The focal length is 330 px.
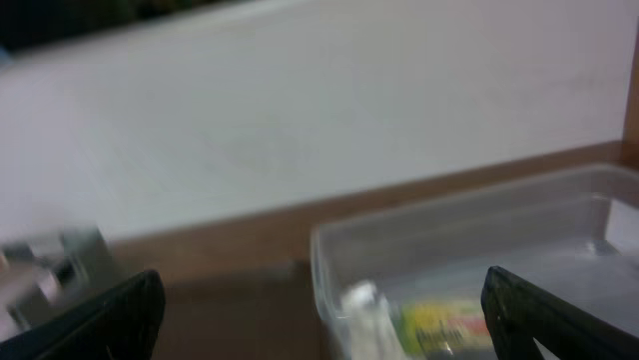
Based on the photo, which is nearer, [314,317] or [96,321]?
[96,321]

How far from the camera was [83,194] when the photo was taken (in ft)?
2.105

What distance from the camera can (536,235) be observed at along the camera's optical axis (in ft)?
1.186

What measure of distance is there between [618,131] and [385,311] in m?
0.638

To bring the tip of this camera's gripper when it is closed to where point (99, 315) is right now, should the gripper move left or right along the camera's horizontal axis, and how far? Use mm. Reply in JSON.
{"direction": "left", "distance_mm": 46}

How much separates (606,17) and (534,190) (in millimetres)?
438

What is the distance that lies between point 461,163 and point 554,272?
31.4 cm

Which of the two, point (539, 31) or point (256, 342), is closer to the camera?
point (256, 342)

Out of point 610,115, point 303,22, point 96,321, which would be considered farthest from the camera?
point 610,115

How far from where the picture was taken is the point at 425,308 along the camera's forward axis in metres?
0.298

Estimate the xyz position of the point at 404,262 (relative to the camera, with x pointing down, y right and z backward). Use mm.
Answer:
(95, 100, -365)

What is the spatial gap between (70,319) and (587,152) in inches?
30.26

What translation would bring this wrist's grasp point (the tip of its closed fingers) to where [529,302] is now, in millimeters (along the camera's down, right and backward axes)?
(-6, 51, 19)

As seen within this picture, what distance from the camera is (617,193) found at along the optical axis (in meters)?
0.323

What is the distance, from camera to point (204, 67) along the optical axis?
1.841 ft

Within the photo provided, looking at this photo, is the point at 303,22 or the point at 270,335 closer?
the point at 270,335

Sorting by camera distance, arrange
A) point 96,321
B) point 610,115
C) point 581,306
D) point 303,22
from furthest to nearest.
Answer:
point 610,115 → point 303,22 → point 581,306 → point 96,321

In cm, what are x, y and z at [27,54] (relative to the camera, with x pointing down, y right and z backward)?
(-22.2, -51.8, -57.5)

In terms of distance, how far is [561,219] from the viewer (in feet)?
1.160

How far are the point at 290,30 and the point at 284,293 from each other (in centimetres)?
41.6

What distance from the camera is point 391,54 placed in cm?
55.9

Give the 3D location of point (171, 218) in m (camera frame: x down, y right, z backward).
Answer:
(0.082, -0.299, -0.664)

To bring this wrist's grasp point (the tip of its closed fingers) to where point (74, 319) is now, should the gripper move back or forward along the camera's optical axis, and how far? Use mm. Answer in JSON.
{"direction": "back", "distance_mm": 30}

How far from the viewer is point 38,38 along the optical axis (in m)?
0.578

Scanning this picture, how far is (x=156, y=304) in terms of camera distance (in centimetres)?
9.1

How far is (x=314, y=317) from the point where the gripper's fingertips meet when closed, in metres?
0.298

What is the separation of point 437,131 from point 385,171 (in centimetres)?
12.2
